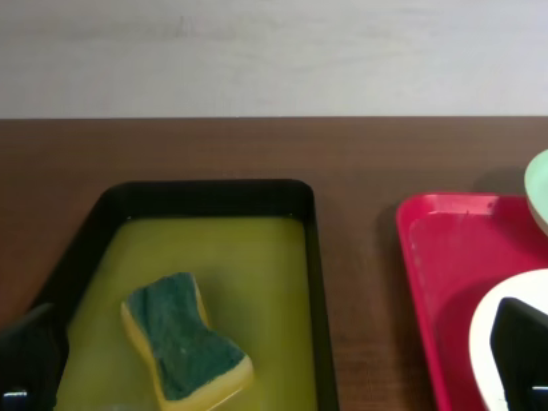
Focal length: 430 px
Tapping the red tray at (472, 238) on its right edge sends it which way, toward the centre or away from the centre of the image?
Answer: toward the centre
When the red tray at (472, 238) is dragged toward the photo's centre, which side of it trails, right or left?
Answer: right
